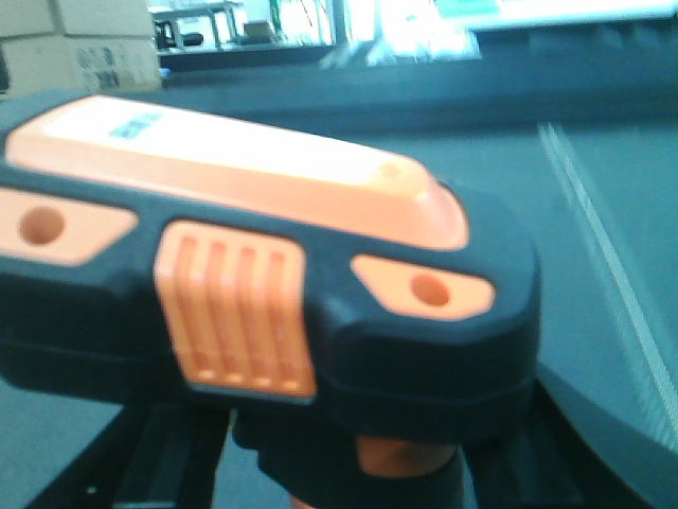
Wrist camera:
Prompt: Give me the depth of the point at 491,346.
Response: 7 cm

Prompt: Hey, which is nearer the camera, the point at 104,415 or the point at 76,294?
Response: the point at 76,294

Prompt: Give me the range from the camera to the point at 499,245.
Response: 8 cm

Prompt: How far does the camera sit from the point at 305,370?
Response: 7 cm

